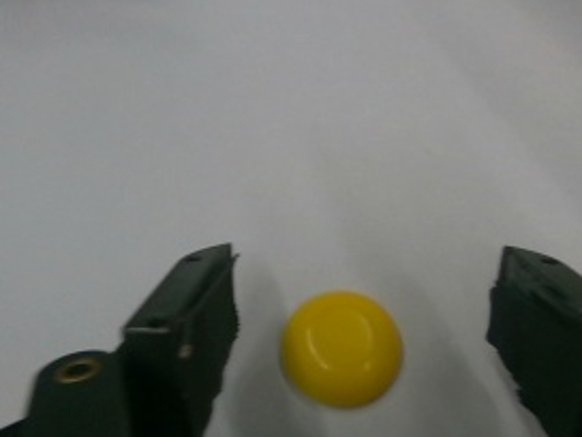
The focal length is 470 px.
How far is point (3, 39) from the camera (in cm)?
17.8
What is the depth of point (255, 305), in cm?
12.2
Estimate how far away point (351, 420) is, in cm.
10.7
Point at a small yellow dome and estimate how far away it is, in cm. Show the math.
Location: (343, 348)
Opposite edges: (281, 350), (401, 350)
Size in the image = 401 − 281 = 120 px
Real size ≈ 2.9 cm
Depth = focal length × real size ÷ size in the image = 470 × 2.9 ÷ 120 = 11.4 cm
